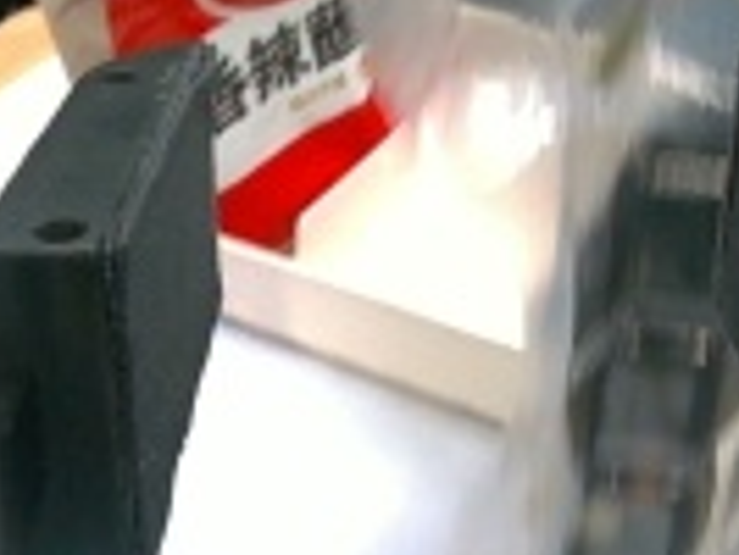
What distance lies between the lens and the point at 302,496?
42.2 cm

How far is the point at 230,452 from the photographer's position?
0.435m

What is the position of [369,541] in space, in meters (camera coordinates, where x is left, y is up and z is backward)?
(0.000, -0.087, -0.407)

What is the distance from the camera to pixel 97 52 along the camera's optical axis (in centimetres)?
43.9

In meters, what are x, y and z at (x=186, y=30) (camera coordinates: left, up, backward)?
(0.063, 0.086, -0.414)

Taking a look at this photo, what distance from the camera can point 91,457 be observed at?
0.083 meters

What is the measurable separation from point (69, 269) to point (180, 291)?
0.063ft

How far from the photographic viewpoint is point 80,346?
80 mm

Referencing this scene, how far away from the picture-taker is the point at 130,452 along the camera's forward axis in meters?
0.084

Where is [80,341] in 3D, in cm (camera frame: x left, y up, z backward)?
(1.9, -0.4, -8.0)

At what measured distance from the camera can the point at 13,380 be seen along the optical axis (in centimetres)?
8.1

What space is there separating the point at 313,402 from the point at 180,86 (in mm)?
356

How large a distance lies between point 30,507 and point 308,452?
35.6cm

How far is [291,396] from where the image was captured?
0.457m

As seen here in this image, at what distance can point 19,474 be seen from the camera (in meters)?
0.081
